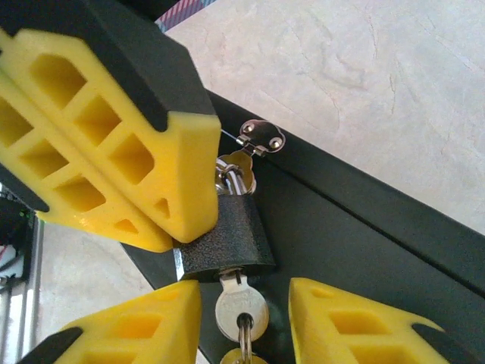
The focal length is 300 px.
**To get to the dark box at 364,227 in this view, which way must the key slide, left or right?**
right

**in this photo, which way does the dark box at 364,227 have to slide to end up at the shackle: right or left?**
left

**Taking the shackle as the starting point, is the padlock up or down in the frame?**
down

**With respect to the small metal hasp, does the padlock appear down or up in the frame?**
down

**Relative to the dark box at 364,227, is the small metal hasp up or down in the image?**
up

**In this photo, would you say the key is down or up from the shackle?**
down

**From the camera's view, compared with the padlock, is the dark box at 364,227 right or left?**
right

